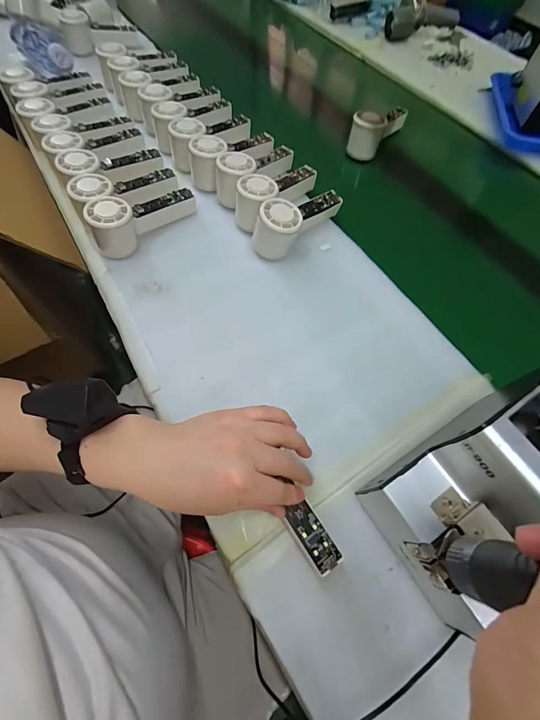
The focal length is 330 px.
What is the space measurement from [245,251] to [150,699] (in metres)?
0.48

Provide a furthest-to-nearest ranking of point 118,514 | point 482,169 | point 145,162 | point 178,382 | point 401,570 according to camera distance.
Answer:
point 482,169
point 145,162
point 118,514
point 178,382
point 401,570

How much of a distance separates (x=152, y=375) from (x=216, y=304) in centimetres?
12.3

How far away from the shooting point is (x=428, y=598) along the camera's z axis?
0.29 metres

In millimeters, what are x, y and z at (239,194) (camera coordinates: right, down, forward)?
(-42, -230, 467)

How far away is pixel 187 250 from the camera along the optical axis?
0.48m

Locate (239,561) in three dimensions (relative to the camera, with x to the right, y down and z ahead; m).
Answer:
(-0.028, 0.184, 0.305)

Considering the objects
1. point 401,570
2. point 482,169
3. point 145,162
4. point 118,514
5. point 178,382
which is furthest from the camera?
point 482,169

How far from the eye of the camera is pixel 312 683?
0.858 ft

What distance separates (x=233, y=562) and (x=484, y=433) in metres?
0.24

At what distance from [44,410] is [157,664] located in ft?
0.81

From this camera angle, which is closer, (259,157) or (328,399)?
(328,399)

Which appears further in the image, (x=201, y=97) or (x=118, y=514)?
(x=201, y=97)

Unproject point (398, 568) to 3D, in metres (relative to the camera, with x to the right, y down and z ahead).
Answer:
(0.116, 0.188, 0.303)

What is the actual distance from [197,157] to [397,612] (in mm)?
604

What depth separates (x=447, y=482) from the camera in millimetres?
264

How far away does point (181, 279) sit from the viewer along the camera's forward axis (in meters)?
0.46

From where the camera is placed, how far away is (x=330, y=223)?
20.16 inches

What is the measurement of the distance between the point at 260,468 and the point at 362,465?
5.27 inches

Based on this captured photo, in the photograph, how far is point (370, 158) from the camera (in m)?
0.61

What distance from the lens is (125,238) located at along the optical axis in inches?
17.83

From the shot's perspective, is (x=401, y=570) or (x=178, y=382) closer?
(x=401, y=570)

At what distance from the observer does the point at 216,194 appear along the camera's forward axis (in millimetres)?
530
